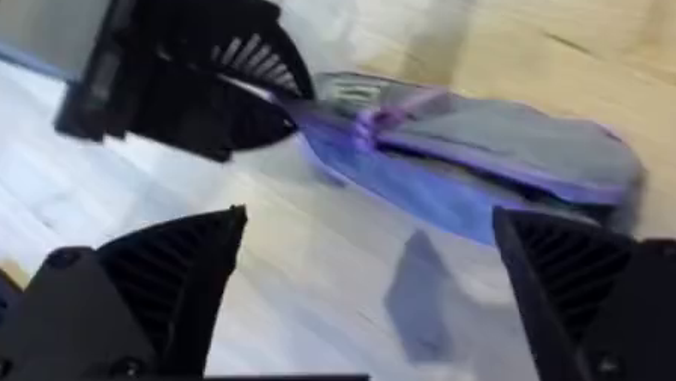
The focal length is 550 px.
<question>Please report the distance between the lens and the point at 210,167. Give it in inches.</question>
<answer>roughly 17.4 in</answer>
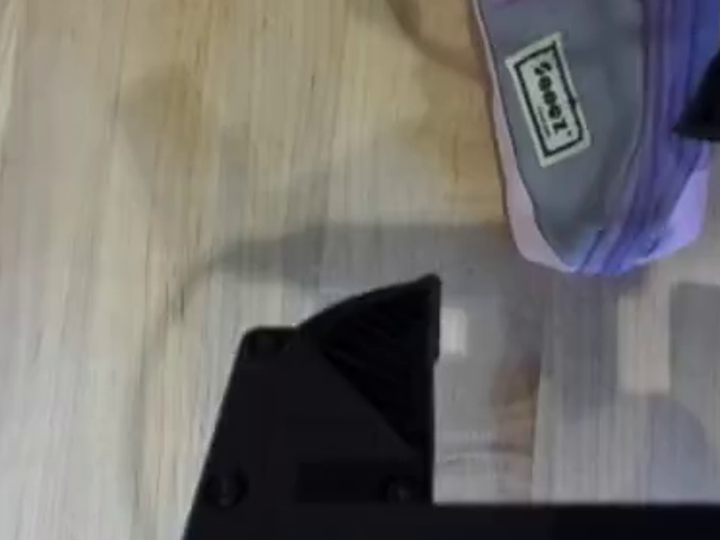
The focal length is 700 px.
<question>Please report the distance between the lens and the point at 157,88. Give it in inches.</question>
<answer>roughly 12.0 in</answer>
